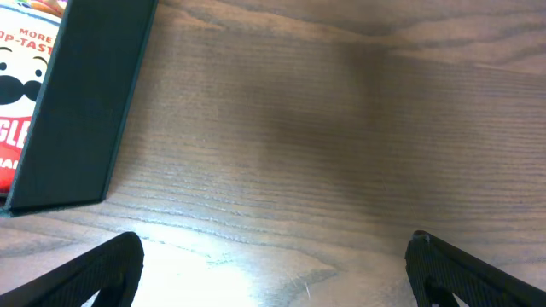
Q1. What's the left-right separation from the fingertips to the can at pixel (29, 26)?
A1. 5.1 in left.

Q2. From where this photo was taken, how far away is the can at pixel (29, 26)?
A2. 5.8 in.

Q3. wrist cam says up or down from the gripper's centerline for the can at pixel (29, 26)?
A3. Up.

